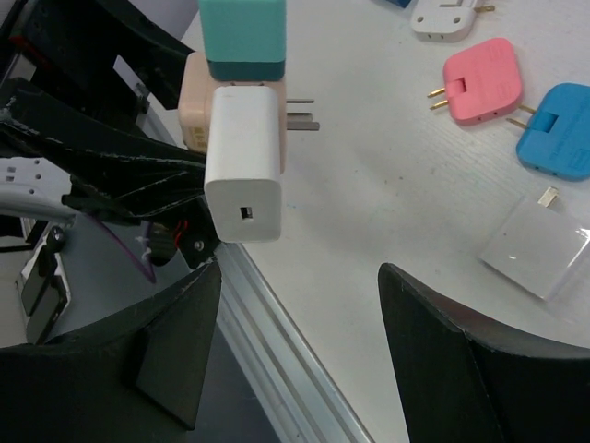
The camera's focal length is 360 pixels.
Which way, left or right in the camera view, would the white adapter @ <242, 174> need to slide to close the horizontal gap with the blue plug @ <554, 145>? Answer: right
Does moving the separate white plug @ <539, 245> to the image centre require decreasing its x-coordinate? Answer: yes
If the wrist camera were aimed at the white adapter @ <242, 174>, which way should it pan to aim at the blue plug @ <554, 145>, left or right? Answer: right
